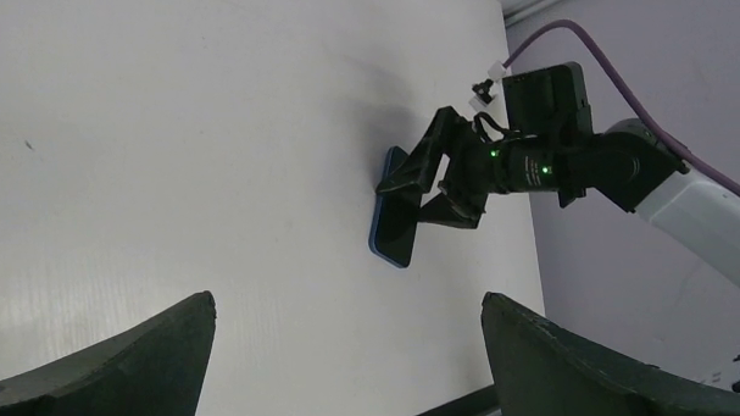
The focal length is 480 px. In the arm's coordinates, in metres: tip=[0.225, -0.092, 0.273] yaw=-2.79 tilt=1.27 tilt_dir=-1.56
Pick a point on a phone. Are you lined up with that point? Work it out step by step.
Phone: pixel (393, 229)
Where the gripper would land if lowered straight down: (70, 331)
Gap right in the image ~ 0.329 m
Gap up in the image ~ 0.134 m
Image right, in the arm's axes = (cos(yaw), sin(yaw)) = (cos(-2.79), sin(-2.79)) = (-0.939, -0.344)
Image up, in the arm's axes = (-sin(yaw), cos(yaw)) = (0.344, -0.939)
Move = gap right * image right + gap up * image up = 0.329 * (-0.939, -0.344) + 0.134 * (0.344, -0.939) = (-0.263, -0.239) m
New position = tip + move = (0.225, -0.092) + (-0.263, -0.239) = (-0.038, -0.331) m
Distance to move = sqrt((-0.263)**2 + (-0.239)**2) = 0.355 m
Lined up (within 0.02 m)? 0.355 >= 0.02, so no
